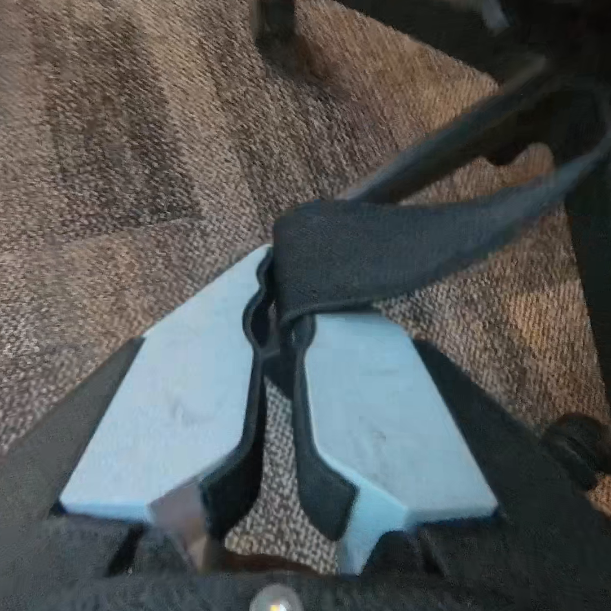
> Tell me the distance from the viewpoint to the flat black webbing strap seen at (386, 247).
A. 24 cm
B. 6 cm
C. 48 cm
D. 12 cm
D.
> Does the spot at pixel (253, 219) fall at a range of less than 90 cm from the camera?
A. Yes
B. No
A.
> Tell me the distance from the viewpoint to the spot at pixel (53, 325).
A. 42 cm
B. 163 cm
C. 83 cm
A.
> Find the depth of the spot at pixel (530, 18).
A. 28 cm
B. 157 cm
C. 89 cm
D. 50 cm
A.
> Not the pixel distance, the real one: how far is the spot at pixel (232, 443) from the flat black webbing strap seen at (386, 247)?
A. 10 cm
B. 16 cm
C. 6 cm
C.
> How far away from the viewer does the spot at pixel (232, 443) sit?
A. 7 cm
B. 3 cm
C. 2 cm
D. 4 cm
A.
